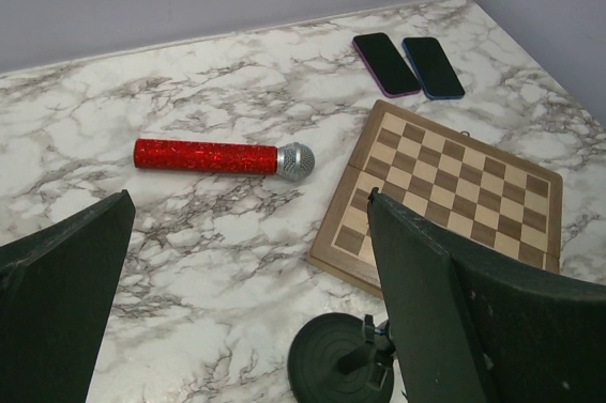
Along the tool axis, the red microphone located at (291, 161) sits beyond the tool tip by 253 millimetres.
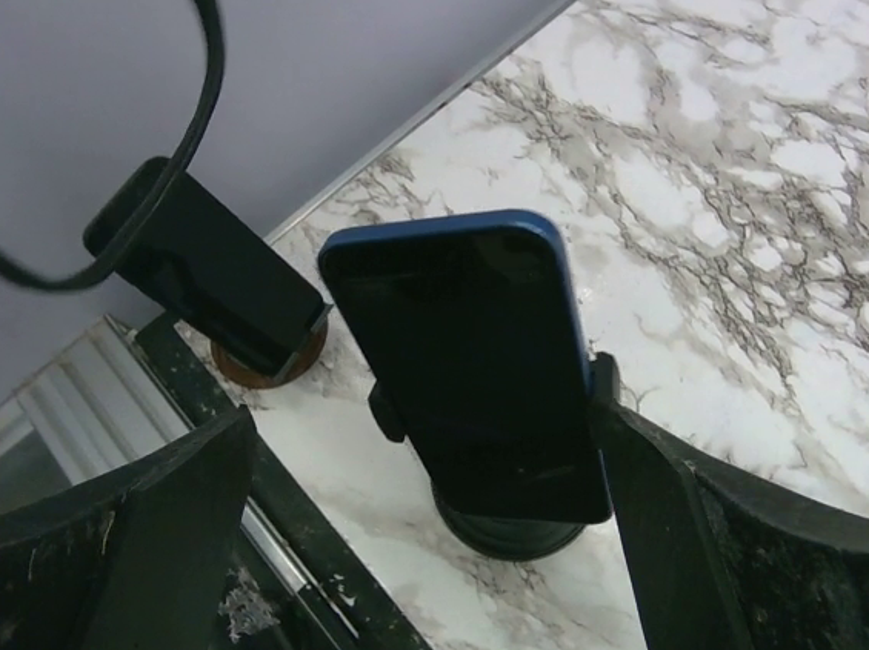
Along the tool axis, the black phone stand located at (506, 540) sits beyond the tool tip by 68 millimetres.
